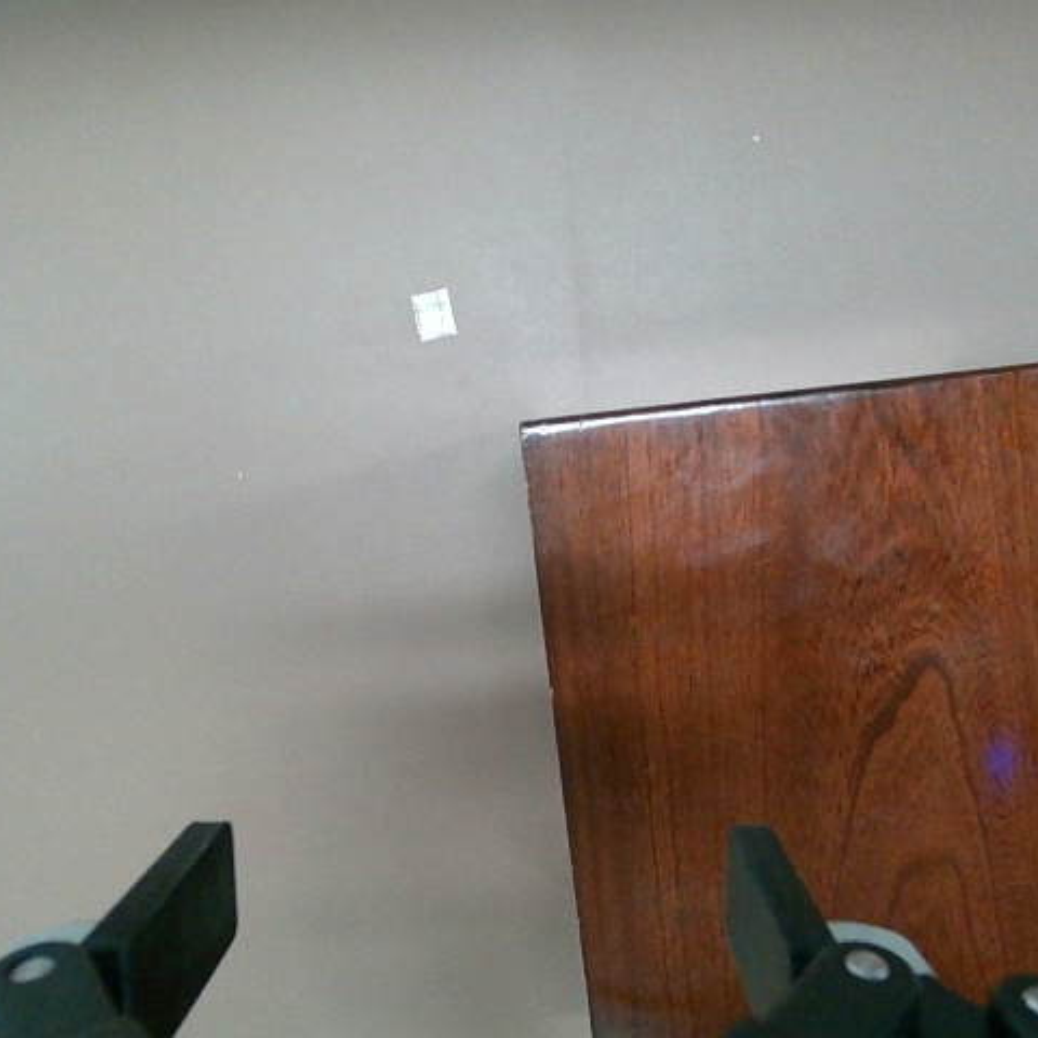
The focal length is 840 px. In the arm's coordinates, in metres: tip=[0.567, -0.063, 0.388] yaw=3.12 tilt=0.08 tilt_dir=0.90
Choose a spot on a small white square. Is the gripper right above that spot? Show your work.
Small white square: at (433, 314)
Where the gripper would land: (548, 532)
Error right in the image ≈ -0.072 m
Error up in the image ≈ 0.140 m
Image right, in the arm's axes = (cos(yaw), sin(yaw)) = (cos(3.12), sin(3.12)) = (-1.000, 0.022)
Image up, in the arm's axes = (-sin(yaw), cos(yaw)) = (-0.022, -1.000)
Move = error right × image right + error up × image up = -0.072 × (-1.000, 0.022) + 0.140 × (-0.022, -1.000) = (0.069, -0.142) m
New position = tip + move = (0.567, -0.063) + (0.069, -0.142) = (0.636, -0.205) m
Distance to move = √(0.069² + (-0.142)²) = 0.158 m
Lined up (within 0.02 m)? 0.158 ≥ 0.02, so no
